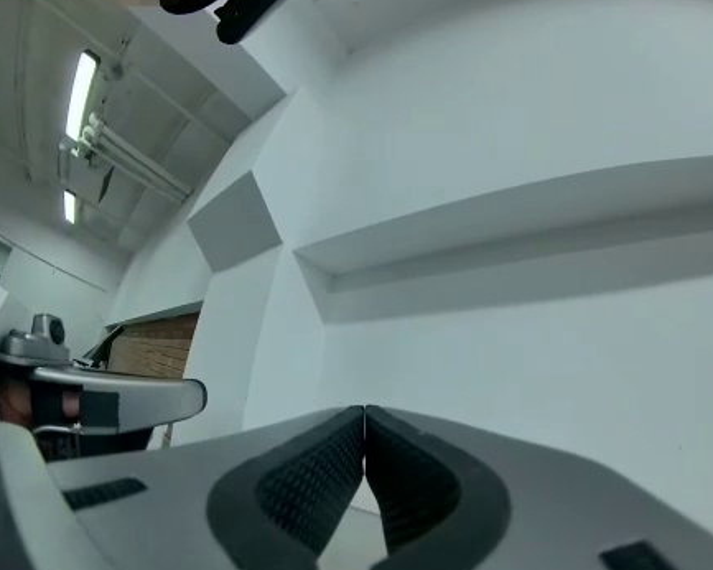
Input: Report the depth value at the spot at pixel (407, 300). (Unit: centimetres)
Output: approx. 55.1 cm
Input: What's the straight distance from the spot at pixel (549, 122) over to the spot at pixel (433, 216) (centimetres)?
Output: approx. 29.6 cm
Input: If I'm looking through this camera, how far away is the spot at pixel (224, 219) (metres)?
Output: approx. 0.653 m
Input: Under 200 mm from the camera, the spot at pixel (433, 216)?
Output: no
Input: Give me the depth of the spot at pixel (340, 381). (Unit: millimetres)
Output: approx. 565 mm
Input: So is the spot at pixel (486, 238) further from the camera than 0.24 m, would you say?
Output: yes
